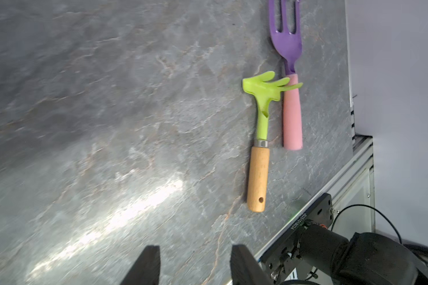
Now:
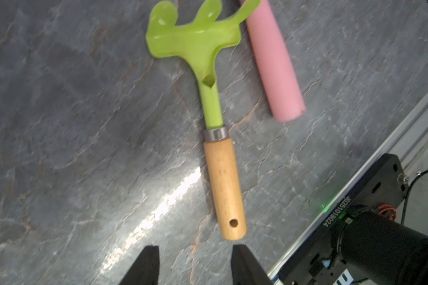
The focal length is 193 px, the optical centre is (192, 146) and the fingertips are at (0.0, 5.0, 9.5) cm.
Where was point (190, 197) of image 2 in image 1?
[234, 180]
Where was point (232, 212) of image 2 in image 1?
[261, 192]
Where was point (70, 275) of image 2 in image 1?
[158, 209]
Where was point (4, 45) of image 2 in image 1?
[184, 54]
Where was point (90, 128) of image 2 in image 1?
[203, 116]
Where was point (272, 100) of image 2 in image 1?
[286, 137]
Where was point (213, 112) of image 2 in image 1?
[264, 130]
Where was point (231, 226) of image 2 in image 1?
[259, 201]
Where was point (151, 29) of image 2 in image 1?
[248, 77]
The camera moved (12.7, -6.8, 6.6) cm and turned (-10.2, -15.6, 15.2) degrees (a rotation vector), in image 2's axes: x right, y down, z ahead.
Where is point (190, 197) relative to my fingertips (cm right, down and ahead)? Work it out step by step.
In image 1: (234, 180)
Lens distortion: small
Without the rotation = (234, 180) rotated by (10.2, 15.6, -15.2) degrees = (297, 126)
Disparity in x = 297 − 190 = 107 px
Pixels from centre = 297 − 192 = 105 px
Depth = (focal length × move right − pixels from centre × move ahead) / disparity = (193 × 12.7 − 105 × 6.6) / 107 = (2451.1 − 693) / 107 = 1758.1 / 107 = 16.4 cm
Right of the camera ≈ -0.2 cm
Down from the camera ≈ 4.1 cm
Offset = (right, down, depth) − fingertips = (-0.2, 4.1, 16.4) − (0.0, 5.0, 9.5) = (-0.2, -0.9, 6.9) cm
Between the fingers? no
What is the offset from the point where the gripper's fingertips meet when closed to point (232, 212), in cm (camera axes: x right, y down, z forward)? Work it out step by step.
In image 1: (261, 192)
Lens distortion: small
Without the rotation = (261, 192) rotated by (10.2, 15.6, -15.2) degrees = (333, 132)
Disparity in x = 333 − 232 = 101 px
Pixels from centre = 333 − 192 = 141 px
Depth = (focal length × move right − pixels from centre × move ahead) / disparity = (193 × 12.7 − 141 × 6.6) / 101 = (2451.1 − 930.6) / 101 = 1520.5 / 101 = 15.1 cm
Right of the camera ≈ 3.1 cm
Down from the camera ≈ 4.8 cm
Offset = (right, down, depth) − fingertips = (3.1, 4.8, 15.1) − (0.0, 5.0, 9.5) = (3.1, -0.2, 5.6) cm
Between the fingers? no
